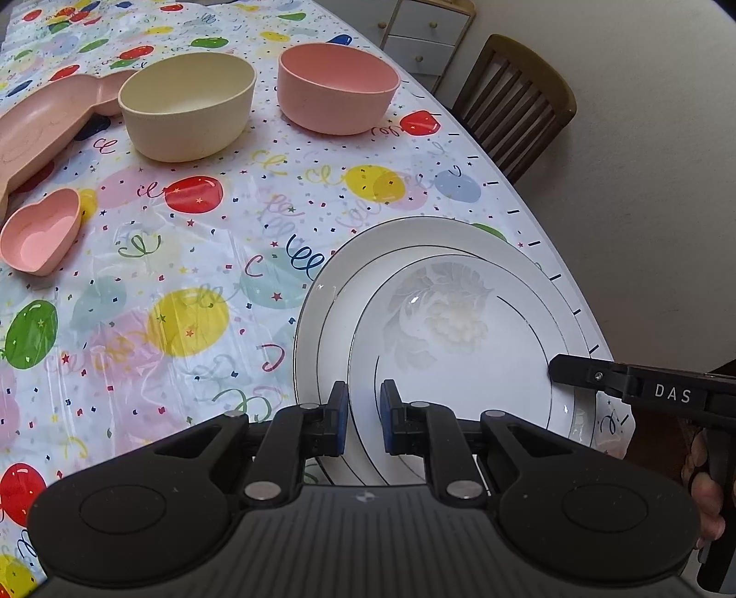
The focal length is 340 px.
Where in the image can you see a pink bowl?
[336,88]

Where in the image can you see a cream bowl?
(189, 106)

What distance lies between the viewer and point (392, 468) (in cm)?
14.9

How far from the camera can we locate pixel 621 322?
80.7 cm

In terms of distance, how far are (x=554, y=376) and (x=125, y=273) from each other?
0.920ft

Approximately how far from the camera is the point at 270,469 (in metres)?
0.07

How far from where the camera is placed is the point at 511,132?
33.66 inches

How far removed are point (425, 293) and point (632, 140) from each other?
85.5cm

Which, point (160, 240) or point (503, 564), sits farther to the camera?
point (160, 240)

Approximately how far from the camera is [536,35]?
26.15 inches

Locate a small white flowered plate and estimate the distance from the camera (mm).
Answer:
(460,350), 193 mm

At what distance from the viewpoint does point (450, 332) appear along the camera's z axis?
19.5 cm

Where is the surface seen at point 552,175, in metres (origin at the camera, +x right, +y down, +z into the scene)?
(0.554, -0.387, 0.853)

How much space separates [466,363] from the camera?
19.2cm

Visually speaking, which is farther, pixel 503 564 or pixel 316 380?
pixel 316 380

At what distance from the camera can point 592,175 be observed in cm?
74.0

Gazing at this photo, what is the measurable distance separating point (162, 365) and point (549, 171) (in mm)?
1047

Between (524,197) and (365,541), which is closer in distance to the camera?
(365,541)

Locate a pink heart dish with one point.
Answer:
(39, 235)

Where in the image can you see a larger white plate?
(331,295)

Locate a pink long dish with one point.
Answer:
(42,124)

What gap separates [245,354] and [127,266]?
98mm

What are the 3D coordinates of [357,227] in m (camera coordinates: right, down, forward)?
(-0.005, -0.057, 0.243)
